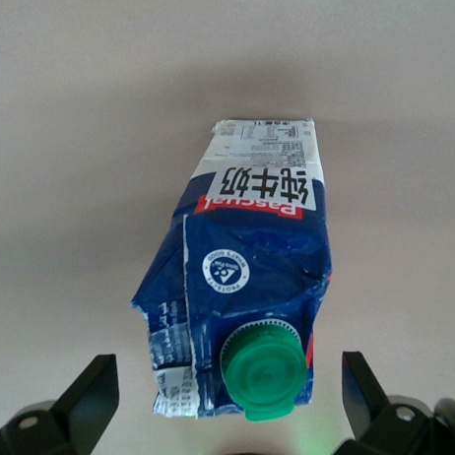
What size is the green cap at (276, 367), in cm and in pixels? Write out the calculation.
Physical span: about 2.9 cm
Opposite edges: (224, 382), (305, 359)
Span in the image = sqrt((305 - 224)^2 + (382 - 359)^2) = 84 px
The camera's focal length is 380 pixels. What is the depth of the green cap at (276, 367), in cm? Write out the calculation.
Depth = focal length * physical span / span in the image = 380 * 2.9 / 84 = 13.1 cm
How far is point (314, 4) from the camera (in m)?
0.254
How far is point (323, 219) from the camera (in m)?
0.164
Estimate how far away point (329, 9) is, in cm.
25.5
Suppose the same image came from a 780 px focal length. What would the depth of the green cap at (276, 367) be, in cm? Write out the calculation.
Depth = focal length * physical span / span in the image = 780 * 2.9 / 84 = 26.9 cm
